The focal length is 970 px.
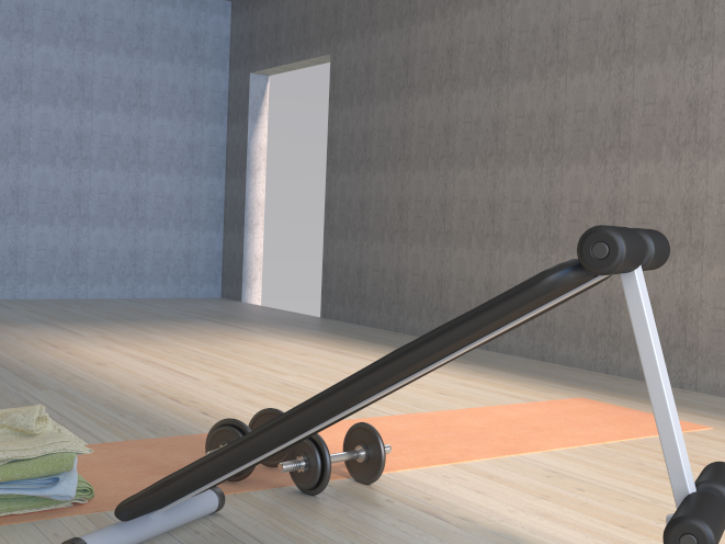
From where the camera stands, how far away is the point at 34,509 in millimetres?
2422

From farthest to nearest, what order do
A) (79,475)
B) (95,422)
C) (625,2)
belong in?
(625,2)
(95,422)
(79,475)

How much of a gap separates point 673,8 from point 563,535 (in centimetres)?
325

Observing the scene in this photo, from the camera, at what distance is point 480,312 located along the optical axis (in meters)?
1.68

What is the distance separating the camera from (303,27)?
7.97 m

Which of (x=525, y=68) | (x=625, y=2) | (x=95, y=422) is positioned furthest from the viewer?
(x=525, y=68)

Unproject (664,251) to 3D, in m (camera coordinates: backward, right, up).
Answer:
(-1.84, 0.58, 0.04)

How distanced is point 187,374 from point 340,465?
1836mm

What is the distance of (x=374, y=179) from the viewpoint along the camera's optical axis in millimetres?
7038

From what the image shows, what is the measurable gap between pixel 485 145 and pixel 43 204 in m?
4.20

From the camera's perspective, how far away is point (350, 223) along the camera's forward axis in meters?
7.31

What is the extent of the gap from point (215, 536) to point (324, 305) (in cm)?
537

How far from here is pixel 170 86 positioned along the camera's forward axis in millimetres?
8901

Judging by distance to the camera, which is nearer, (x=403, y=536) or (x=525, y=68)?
(x=403, y=536)

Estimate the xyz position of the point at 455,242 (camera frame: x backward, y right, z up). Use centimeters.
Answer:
(-621, 60, 19)

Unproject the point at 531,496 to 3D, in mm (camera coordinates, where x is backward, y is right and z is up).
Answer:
(-2682, 470, -623)

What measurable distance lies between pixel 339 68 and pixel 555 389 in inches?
149

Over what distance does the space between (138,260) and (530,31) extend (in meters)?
4.57

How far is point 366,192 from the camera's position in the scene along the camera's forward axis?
7.12 meters

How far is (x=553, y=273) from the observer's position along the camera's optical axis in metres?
1.63

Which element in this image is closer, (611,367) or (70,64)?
(611,367)

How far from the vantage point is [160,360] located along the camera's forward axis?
5.07 m

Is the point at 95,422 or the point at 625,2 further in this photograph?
the point at 625,2
